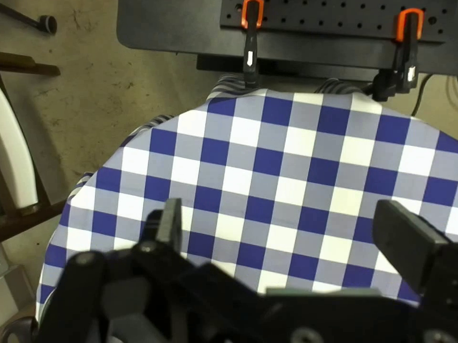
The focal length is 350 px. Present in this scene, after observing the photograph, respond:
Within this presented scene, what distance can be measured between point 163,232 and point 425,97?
4.210 ft

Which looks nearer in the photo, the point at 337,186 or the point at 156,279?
the point at 156,279

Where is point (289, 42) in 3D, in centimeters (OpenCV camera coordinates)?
(8.6, -18.4, 50.3)

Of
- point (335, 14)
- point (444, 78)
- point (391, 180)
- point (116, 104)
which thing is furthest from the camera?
point (116, 104)

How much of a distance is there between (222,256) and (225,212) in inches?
3.05

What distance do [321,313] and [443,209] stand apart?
1.772ft

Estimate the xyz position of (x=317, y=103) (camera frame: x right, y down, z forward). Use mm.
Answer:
(137, -106, 551)

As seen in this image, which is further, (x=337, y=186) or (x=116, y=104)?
(x=116, y=104)

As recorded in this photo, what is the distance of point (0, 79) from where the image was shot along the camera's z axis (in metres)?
0.995

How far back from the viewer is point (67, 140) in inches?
55.83

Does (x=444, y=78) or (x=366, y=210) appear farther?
(x=444, y=78)

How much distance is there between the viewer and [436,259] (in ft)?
0.394

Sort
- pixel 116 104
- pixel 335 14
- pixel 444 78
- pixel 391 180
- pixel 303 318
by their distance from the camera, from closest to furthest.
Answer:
1. pixel 303 318
2. pixel 335 14
3. pixel 391 180
4. pixel 444 78
5. pixel 116 104

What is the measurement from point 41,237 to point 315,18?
1.468 metres

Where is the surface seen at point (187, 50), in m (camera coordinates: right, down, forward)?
(-0.062, -0.183, 0.524)

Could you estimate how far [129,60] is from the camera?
1351mm

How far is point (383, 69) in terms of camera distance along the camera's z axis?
508 mm

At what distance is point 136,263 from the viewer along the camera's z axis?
10.9 centimetres

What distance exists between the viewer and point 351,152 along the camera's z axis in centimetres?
55.8

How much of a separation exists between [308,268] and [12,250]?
145.2 centimetres

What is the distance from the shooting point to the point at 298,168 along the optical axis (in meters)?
0.571

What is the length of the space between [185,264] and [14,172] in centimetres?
103.3

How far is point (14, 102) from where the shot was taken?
4.641 feet
